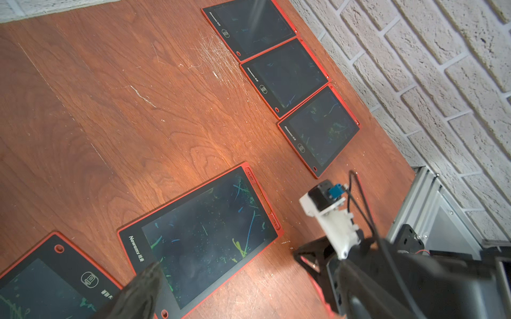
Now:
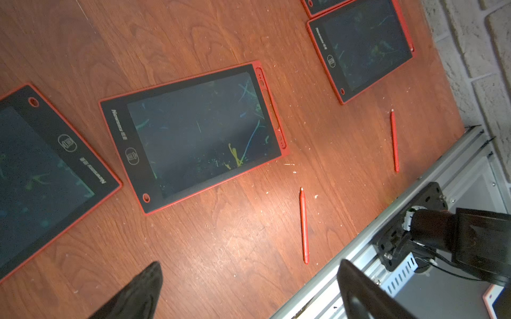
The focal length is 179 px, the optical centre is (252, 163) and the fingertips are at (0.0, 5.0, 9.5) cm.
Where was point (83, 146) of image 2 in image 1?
[104, 278]
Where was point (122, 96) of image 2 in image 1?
[138, 221]
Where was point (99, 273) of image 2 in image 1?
out of view
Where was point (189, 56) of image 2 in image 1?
[190, 172]
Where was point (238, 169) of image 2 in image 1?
[243, 260]
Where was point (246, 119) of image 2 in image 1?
[243, 213]
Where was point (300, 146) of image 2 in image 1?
[292, 222]
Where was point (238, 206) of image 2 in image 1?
[248, 296]
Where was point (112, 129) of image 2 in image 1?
[130, 254]
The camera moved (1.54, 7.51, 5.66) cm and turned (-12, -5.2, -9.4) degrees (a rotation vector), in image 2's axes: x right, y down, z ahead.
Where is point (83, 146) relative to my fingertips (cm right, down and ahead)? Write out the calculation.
In image 1: (104, 278)
Lens distortion: small, but non-square pixels can throw off triangulation
Depth by eye ≈ 21.3 cm
Right of the camera = (x - centre x) * depth / focal length = (83 - 252) * 21.3 / 179 = -20.1 cm
Down from the camera = (y - centre y) * depth / focal length = (146 - 163) * 21.3 / 179 = -2.0 cm
From the fingertips = (right, down, depth) - fingertips = (-20.1, -2.0, 21.3) - (0.0, 5.0, 9.5) = (-20.1, -7.0, 11.8) cm
Between the fingers? no
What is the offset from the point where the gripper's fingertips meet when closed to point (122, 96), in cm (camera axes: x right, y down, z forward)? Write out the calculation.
In image 1: (138, 221)
Lens distortion: small, but non-square pixels can throw off triangulation
Depth by eye ≈ 22.4 cm
Right of the camera ≈ -16.2 cm
Down from the camera ≈ -8.0 cm
From the fingertips = (right, down, depth) - fingertips = (-16.2, -8.0, 22.4) - (0.0, 5.0, 9.5) = (-16.2, -13.0, 12.9) cm
Between the fingers? no
